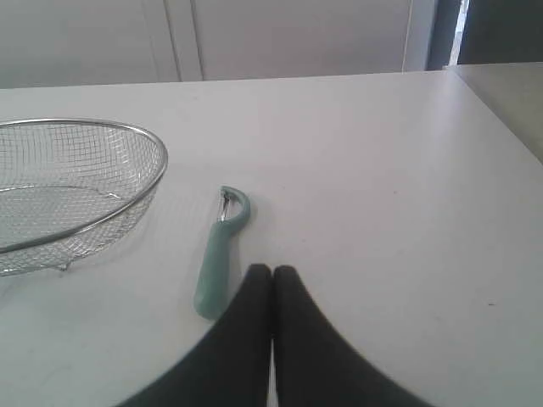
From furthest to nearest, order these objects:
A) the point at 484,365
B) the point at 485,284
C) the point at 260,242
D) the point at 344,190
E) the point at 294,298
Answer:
the point at 344,190, the point at 260,242, the point at 485,284, the point at 484,365, the point at 294,298

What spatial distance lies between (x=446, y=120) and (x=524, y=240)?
0.24m

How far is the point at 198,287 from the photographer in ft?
1.04

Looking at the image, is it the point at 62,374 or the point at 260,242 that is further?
the point at 260,242

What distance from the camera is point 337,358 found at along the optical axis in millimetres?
73

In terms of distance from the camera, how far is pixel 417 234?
1.217 feet

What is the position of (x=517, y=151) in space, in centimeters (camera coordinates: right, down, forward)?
(27.9, -3.9, 47.8)

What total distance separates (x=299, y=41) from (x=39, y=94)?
1.739 feet

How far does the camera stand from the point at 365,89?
667 millimetres

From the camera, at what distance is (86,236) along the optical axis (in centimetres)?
31.7

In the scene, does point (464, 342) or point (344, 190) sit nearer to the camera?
point (464, 342)

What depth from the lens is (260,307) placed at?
0.09m

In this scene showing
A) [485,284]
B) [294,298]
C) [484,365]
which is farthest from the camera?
[485,284]

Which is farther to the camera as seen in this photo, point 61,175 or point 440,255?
point 61,175

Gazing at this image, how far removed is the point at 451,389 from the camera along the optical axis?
25.3 cm

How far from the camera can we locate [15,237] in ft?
1.29

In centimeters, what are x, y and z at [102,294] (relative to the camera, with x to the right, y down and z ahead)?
(-13.3, 8.6, 33.3)

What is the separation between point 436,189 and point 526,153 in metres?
0.13

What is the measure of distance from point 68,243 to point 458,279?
0.974 feet

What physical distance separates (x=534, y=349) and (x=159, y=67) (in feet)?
2.97

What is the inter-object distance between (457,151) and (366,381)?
0.47m

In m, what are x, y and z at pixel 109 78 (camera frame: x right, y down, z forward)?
(-0.379, -0.253, 0.989)

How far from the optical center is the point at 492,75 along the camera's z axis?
68.8cm
